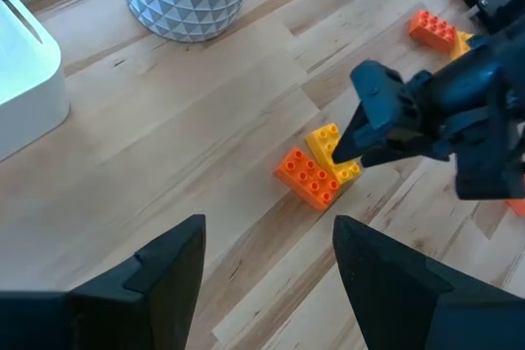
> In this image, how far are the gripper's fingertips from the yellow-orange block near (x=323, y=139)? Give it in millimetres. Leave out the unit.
250
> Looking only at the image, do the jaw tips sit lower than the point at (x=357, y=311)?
no
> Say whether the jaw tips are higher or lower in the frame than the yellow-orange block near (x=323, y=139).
lower
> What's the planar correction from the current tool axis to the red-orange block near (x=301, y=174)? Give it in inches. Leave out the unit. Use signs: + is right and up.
+1.8, -2.1
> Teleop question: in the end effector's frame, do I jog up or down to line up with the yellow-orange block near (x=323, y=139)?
down
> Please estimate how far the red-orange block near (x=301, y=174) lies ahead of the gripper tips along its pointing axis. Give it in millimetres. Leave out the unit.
208
